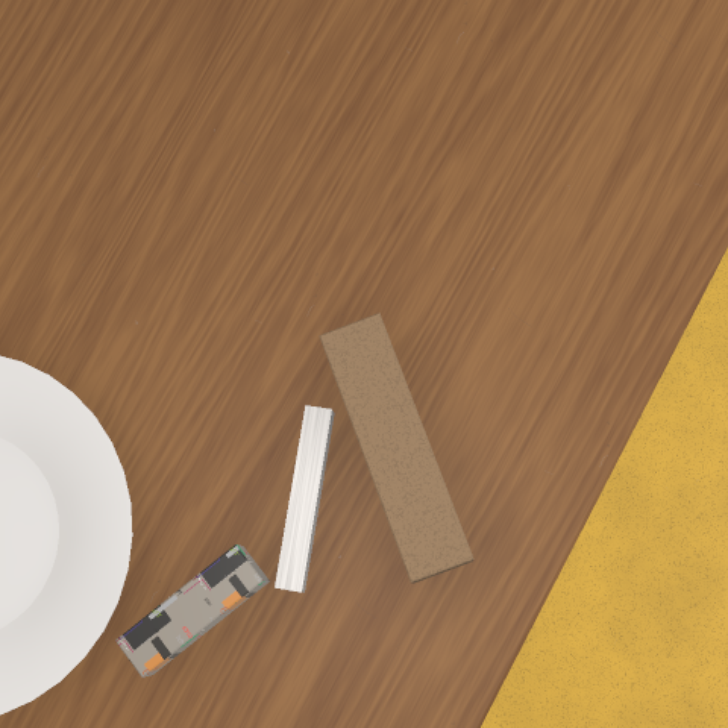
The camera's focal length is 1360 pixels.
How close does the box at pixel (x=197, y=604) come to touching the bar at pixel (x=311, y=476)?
0.5 centimeters
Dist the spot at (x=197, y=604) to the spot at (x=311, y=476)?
9.9 centimeters
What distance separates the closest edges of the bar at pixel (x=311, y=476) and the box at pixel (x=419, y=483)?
0.9 centimeters
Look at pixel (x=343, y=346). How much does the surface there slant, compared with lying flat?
0°
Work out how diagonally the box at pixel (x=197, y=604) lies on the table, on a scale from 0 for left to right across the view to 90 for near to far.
39°
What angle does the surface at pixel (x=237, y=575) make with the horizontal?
0°
